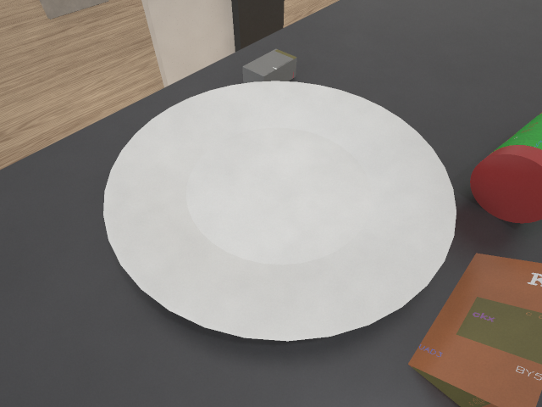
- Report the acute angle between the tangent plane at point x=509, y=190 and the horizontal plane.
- 90 deg
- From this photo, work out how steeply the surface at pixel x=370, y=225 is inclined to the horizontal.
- 18 deg
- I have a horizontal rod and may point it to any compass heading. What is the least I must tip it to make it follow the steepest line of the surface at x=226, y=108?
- 19 deg
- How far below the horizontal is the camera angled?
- 50 deg
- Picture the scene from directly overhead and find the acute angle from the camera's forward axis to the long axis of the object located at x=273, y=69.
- 41 deg
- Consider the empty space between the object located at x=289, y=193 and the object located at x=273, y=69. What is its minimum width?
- 0.5 cm
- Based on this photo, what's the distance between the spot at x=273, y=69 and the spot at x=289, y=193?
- 15.1 cm
